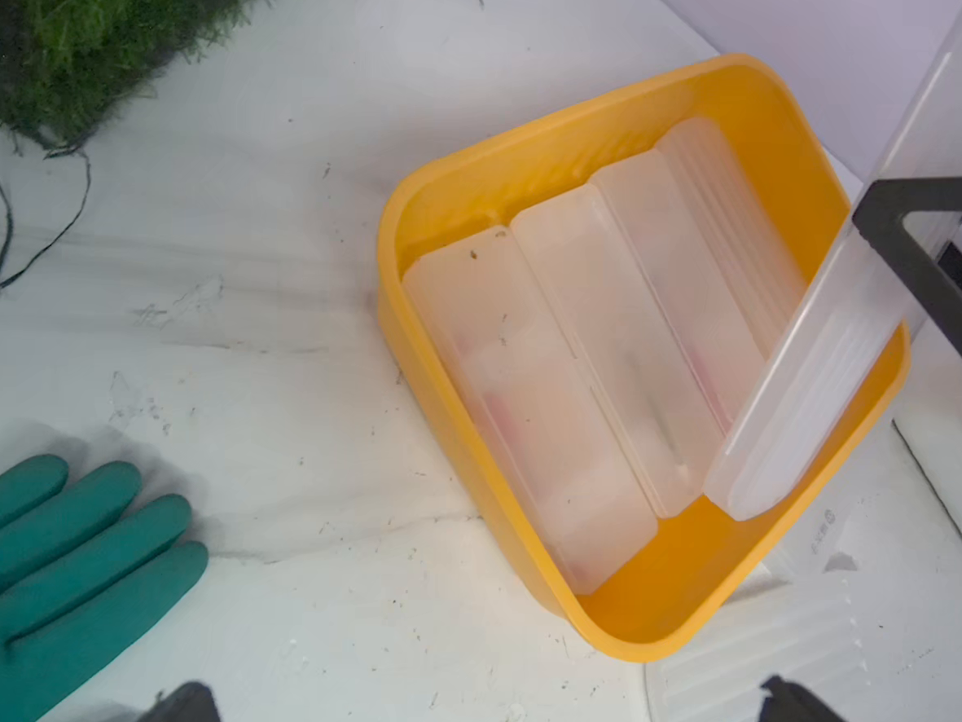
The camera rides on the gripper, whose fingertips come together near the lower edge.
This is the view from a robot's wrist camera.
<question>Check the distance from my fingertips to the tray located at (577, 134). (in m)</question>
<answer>0.304m</answer>
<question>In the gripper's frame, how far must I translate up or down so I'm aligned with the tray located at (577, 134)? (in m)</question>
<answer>up 0.075m</answer>
